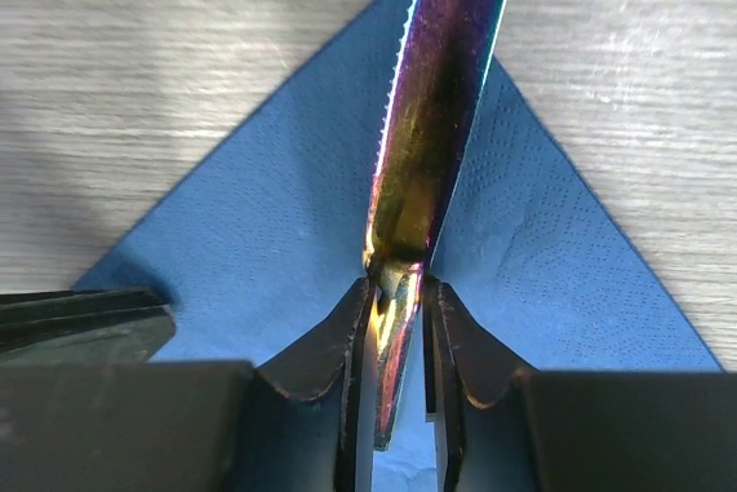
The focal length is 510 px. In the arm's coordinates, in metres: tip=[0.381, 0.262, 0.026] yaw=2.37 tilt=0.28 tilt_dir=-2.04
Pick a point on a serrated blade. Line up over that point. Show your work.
Serrated blade: at (439, 92)
Going straight down, the gripper lands at: (405, 294)
Gap right in the picture ≈ 0.007 m
Gap up in the picture ≈ 0.061 m
Picture right, in the arm's axes = (cos(yaw), sin(yaw)) = (cos(2.37), sin(2.37)) = (-0.717, 0.697)
Picture up, in the arm's axes = (-sin(yaw), cos(yaw)) = (-0.697, -0.717)
Move = gap right · picture right + gap up · picture up = 0.007 · (-0.717, 0.697) + 0.061 · (-0.697, -0.717) = (-0.048, -0.039) m
New position = tip + move = (0.381, 0.262) + (-0.048, -0.039) = (0.333, 0.223) m
Length of the move = √((-0.048)² + (-0.039)²) = 0.062 m
Lined up already (within 0.02 m)? 0.062 ≥ 0.02, so no
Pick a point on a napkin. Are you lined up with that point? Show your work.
Napkin: at (258, 247)
Going straight down, the gripper lands at: (405, 294)
Gap right in the picture ≈ -0.046 m
Gap up in the picture ≈ 0.008 m
Picture right, in the arm's axes = (cos(yaw), sin(yaw)) = (cos(2.37), sin(2.37)) = (-0.717, 0.697)
Picture up, in the arm's axes = (-sin(yaw), cos(yaw)) = (-0.697, -0.717)
Move = gap right · picture right + gap up · picture up = -0.046 · (-0.717, 0.697) + 0.008 · (-0.697, -0.717) = (0.027, -0.038) m
New position = tip + move = (0.381, 0.262) + (0.027, -0.038) = (0.408, 0.224) m
Length of the move = √(0.027² + (-0.038)²) = 0.047 m
Lined up (within 0.02 m)? 0.047 ≥ 0.02, so no
